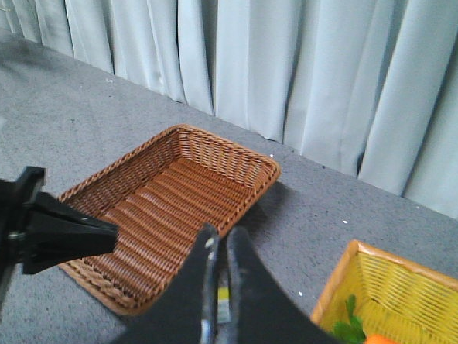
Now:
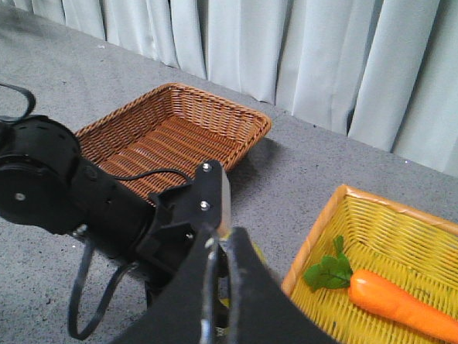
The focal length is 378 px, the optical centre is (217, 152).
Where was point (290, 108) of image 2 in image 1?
[298, 148]
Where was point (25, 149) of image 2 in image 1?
moved
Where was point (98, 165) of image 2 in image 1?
[106, 213]
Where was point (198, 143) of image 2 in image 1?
[206, 187]
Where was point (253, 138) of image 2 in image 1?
[262, 186]
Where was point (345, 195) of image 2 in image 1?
[357, 251]
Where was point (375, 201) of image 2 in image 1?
[388, 259]
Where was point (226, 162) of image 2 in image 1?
[235, 213]
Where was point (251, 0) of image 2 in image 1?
[258, 44]
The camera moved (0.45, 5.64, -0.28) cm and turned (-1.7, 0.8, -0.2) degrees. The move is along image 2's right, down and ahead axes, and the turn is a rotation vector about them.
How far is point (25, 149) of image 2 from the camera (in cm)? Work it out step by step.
In image 1: it moved, so can't triangulate
Depth by eye ≈ 25.2 cm
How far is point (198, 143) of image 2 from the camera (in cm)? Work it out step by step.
In image 1: (206, 187)
Lens distortion: small
Without the rotation = (206, 187) rotated by (1.7, -0.8, 0.2) degrees = (201, 176)
Parallax in y = 176 - 143 = 33 px
Pixels from centre = 176 - 152 = 24 px
Depth = (focal length × move down - pixels from centre × move ahead) / parallax = (378 × 5.64 - 24 × (-0.28)) / 33 = (2131.92 - (-6.72)) / 33 = 2138.64 / 33 = 64.8 cm
